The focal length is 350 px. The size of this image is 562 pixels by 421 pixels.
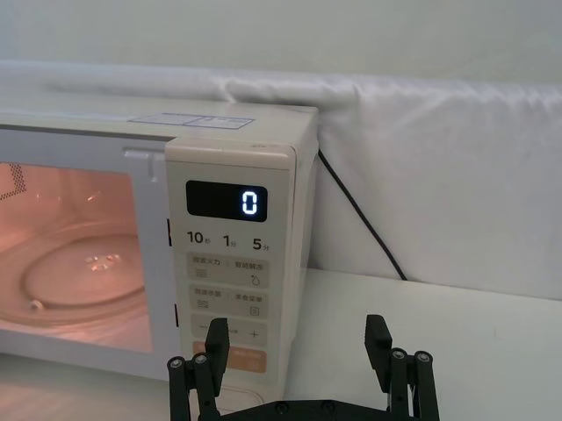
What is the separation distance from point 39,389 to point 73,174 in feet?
1.074

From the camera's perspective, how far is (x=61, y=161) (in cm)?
22.5

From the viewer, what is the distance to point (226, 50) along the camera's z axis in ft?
1.807

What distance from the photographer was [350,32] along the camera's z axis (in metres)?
0.514

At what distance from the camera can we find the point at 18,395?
1.071 ft

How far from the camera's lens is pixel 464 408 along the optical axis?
1.115 ft

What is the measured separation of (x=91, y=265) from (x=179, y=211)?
27.9 cm

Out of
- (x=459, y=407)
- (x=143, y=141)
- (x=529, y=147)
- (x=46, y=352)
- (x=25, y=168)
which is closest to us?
(x=143, y=141)

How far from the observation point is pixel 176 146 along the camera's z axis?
0.212 meters

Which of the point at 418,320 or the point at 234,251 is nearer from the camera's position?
the point at 234,251

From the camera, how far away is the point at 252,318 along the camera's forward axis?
0.249 metres

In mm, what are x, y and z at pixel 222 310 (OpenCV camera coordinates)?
(-42, 71, 250)

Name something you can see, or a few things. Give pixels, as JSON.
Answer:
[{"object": "thin black cable", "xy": [363, 217]}]

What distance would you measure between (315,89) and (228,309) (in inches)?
12.44

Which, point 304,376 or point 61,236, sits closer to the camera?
point 304,376

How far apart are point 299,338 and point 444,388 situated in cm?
16.3

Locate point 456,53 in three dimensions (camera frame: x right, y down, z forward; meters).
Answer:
(0.256, -0.232, 0.499)

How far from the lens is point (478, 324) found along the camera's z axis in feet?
1.499
